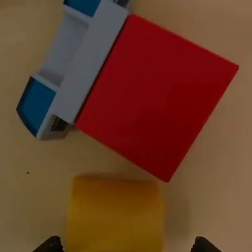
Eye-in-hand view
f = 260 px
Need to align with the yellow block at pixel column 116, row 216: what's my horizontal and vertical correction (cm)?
left: 0 and up: 2
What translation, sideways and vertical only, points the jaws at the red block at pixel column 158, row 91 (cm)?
right: 1 and up: 6
